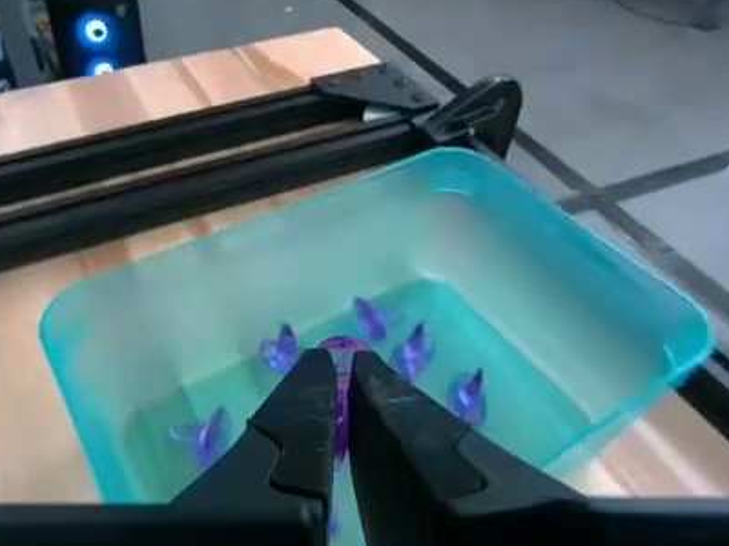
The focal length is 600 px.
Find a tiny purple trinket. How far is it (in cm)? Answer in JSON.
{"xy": [208, 435], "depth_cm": 23.0}
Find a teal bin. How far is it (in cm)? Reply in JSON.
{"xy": [434, 239], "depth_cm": 28.3}
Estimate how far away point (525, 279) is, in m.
0.254
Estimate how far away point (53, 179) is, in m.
0.329
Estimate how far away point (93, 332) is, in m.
0.204
